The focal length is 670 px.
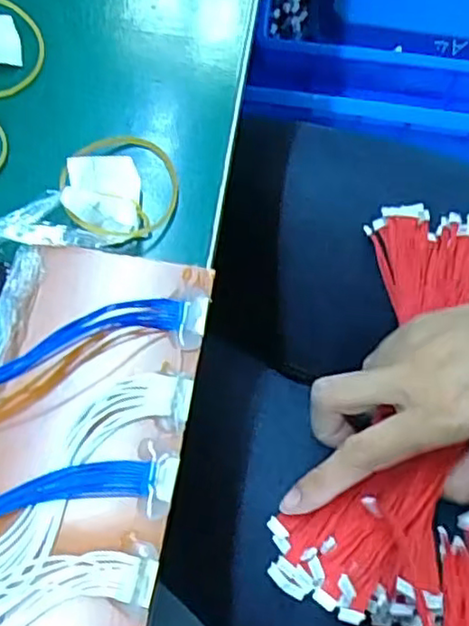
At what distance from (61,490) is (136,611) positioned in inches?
1.85

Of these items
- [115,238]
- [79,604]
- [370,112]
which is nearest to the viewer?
[79,604]

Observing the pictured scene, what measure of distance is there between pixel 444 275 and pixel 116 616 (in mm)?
272

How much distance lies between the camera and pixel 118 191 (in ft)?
0.892

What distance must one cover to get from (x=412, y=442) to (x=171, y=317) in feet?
0.471

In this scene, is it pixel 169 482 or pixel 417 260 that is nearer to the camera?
pixel 169 482

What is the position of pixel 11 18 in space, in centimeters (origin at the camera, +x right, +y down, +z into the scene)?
(-9.9, -13.1, 30.1)

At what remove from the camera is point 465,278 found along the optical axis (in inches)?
15.51

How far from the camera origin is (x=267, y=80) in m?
0.735

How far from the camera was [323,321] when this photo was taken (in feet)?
1.397

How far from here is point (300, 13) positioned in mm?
734

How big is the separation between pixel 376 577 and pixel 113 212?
204 mm

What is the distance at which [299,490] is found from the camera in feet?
1.094

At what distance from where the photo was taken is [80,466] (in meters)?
0.231

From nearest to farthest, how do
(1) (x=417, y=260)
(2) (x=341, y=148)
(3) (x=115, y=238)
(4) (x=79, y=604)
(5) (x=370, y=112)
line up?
(4) (x=79, y=604), (3) (x=115, y=238), (1) (x=417, y=260), (2) (x=341, y=148), (5) (x=370, y=112)

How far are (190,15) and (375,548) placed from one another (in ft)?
1.424

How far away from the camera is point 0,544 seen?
224mm

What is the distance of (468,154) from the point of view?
0.694 metres

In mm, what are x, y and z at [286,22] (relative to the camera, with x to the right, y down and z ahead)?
(56, -313, 735)

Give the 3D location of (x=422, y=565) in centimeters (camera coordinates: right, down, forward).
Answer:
(9.1, 12.3, 32.3)

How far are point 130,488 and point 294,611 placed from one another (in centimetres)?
14.9

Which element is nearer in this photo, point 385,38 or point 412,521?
point 412,521
